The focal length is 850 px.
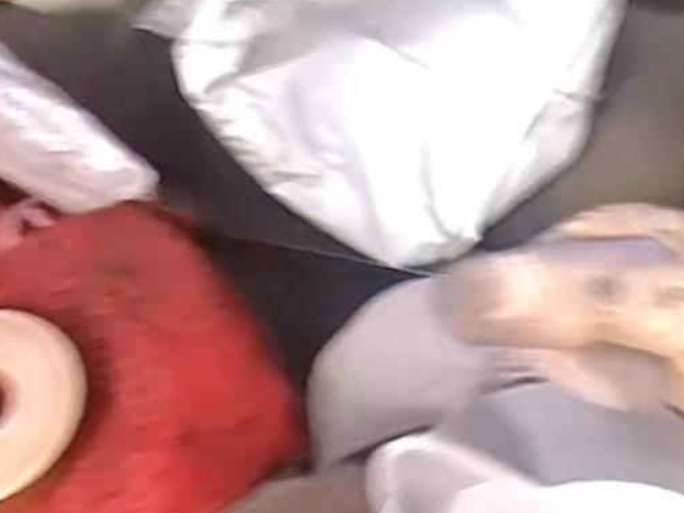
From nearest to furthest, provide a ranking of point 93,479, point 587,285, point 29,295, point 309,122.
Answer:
point 587,285 → point 93,479 → point 29,295 → point 309,122

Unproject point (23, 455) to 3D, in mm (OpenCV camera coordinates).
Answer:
(-153, 95, 421)

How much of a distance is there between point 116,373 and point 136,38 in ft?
1.806

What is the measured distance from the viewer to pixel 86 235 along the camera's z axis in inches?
20.44

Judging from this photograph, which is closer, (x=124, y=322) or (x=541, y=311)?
(x=541, y=311)

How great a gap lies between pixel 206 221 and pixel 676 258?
83.9 cm

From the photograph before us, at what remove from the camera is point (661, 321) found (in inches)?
7.47

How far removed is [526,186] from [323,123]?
0.666ft

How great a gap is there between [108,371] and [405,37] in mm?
739

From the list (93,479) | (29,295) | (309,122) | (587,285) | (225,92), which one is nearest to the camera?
(587,285)

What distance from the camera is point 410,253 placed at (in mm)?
787

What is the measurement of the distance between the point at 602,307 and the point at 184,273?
339 millimetres

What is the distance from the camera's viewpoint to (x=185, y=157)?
0.973 m

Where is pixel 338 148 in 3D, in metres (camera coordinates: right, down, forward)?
(-0.003, -0.102, 0.800)

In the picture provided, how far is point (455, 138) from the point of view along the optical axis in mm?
834

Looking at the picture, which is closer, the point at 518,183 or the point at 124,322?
the point at 124,322

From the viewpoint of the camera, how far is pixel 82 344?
479mm

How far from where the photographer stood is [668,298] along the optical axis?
0.622 feet

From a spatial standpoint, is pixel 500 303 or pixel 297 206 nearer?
pixel 500 303

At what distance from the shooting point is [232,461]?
441 millimetres

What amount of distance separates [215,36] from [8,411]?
35.2 centimetres

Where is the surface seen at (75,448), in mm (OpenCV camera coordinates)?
(-138, 99, 451)

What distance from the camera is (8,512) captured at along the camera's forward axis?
0.436 m
